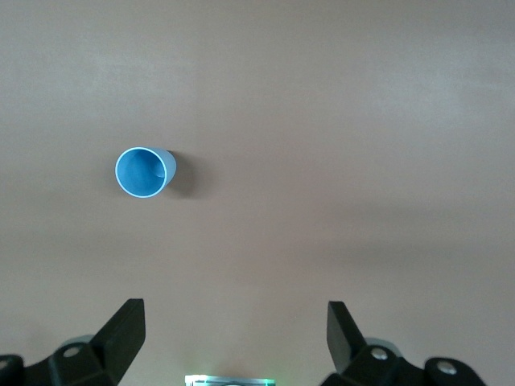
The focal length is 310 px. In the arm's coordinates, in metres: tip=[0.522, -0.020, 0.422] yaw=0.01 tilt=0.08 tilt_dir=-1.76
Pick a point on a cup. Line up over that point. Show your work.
Cup: at (143, 169)
Where the gripper would land: (254, 183)
Error right in the image ≈ -0.196 m
Error up in the image ≈ 0.031 m
Image right, in the arm's axes = (cos(yaw), sin(yaw)) = (cos(0.01), sin(0.01)) = (1.000, 0.010)
Image up, in the arm's axes = (-sin(yaw), cos(yaw)) = (-0.010, 1.000)
Move = error right × image right + error up × image up = -0.196 × (1.000, 0.010) + 0.031 × (-0.010, 1.000) = (-0.196, 0.029) m
New position = tip + move = (0.522, -0.020) + (-0.196, 0.029) = (0.326, 0.009) m
Distance to move = √((-0.196)² + 0.029²) = 0.198 m
Lined up before the move (within 0.02 m)? 0.198 ≥ 0.02, so no
